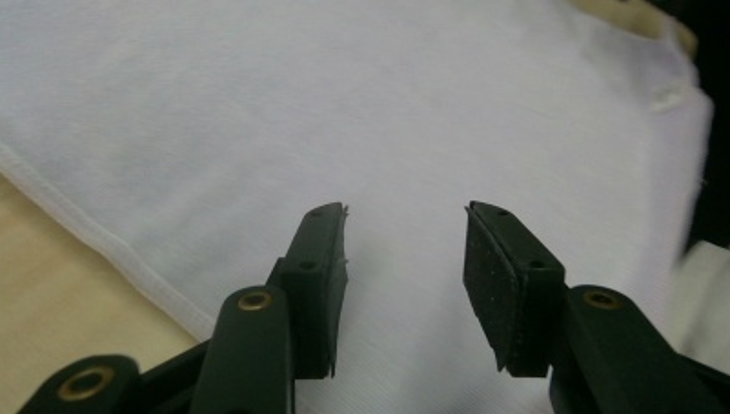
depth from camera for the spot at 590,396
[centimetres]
6.3 centimetres.
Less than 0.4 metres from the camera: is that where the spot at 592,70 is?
Yes.
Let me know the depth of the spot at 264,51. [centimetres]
19.9 centimetres.
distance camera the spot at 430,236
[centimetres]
16.8 centimetres.
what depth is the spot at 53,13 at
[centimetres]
17.3 centimetres.
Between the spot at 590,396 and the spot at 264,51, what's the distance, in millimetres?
194 millimetres.
